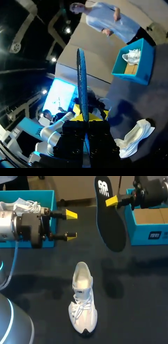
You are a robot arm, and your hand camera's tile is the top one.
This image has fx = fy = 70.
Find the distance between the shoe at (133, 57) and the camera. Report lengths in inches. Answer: Estimated at 17.9 in.
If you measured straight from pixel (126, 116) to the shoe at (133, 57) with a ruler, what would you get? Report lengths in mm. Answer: Around 459 mm, point to point.
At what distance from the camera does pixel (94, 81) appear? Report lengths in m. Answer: It's 1.915 m away.
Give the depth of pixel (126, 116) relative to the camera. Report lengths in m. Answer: Somewhere near 0.443 m.
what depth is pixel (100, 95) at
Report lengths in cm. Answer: Pixel (100, 95) sits about 216.6 cm away.
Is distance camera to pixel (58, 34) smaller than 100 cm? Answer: No.
